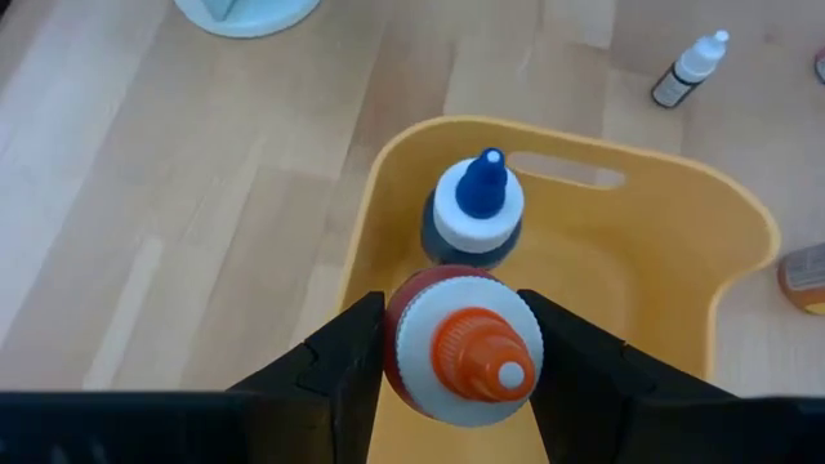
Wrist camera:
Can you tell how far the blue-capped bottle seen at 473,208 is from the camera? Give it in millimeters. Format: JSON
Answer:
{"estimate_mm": 122}
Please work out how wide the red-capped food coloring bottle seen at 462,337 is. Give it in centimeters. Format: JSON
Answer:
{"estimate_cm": 3.0}
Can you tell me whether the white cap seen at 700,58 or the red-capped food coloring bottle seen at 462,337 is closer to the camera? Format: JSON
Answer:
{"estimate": "red-capped food coloring bottle"}
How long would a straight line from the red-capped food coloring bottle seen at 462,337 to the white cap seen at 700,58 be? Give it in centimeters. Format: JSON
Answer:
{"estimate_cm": 22.8}
